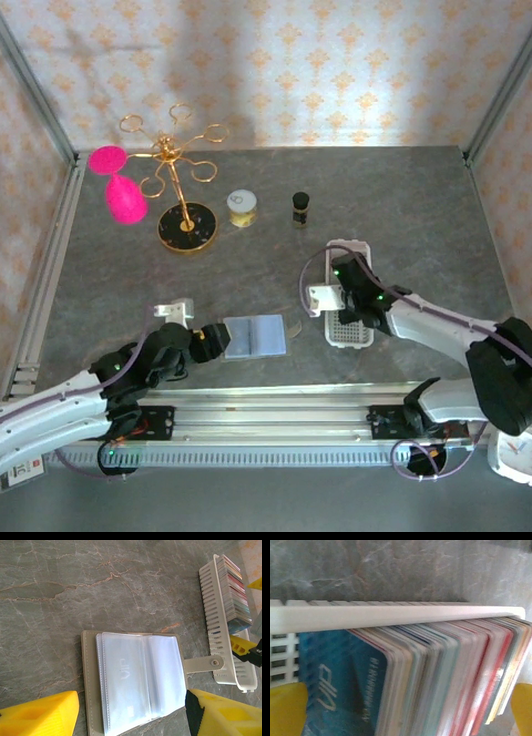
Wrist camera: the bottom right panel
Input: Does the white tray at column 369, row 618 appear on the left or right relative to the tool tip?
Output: left
